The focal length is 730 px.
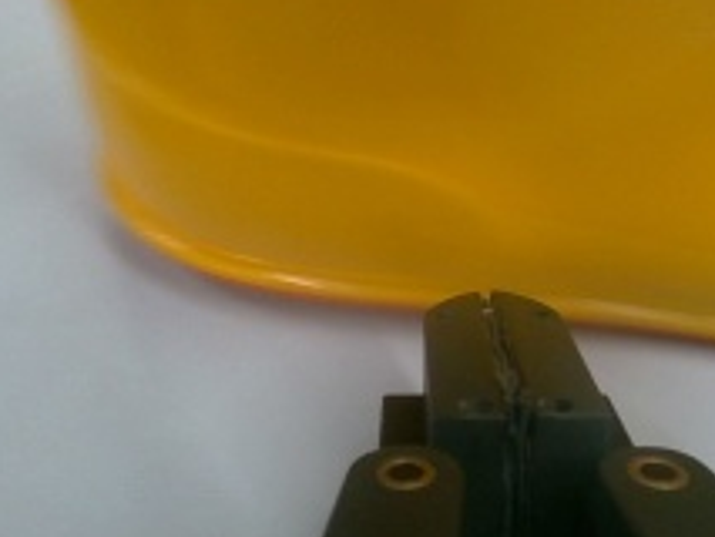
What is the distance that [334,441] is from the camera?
5.15 inches

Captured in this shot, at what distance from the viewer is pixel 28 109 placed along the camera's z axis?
7.12 inches

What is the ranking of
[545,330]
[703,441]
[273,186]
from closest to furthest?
[545,330]
[703,441]
[273,186]

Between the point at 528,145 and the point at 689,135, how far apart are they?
0.120 feet

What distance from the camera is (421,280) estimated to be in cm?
12.9

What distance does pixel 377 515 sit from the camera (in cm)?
6.2

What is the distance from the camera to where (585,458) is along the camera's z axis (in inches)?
2.81

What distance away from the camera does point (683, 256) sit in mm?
127

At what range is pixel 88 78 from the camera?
185 millimetres

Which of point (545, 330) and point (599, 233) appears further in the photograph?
point (599, 233)

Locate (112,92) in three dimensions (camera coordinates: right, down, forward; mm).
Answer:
(-57, -41, 180)

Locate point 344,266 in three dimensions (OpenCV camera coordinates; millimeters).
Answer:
(-2, 0, 134)

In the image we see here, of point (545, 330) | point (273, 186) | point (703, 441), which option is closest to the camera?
point (545, 330)

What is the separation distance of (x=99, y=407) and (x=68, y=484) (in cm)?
1.5

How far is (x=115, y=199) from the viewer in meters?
0.162

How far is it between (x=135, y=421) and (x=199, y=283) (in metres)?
0.030

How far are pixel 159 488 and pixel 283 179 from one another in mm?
63

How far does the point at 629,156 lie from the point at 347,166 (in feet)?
0.194

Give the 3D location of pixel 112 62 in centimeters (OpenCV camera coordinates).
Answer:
(-5.8, -4.9, 18.2)

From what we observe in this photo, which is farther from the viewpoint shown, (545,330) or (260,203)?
(260,203)

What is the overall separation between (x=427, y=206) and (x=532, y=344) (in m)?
0.059

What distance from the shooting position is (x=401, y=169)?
15.0 centimetres

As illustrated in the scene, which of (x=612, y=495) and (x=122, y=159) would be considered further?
(x=122, y=159)
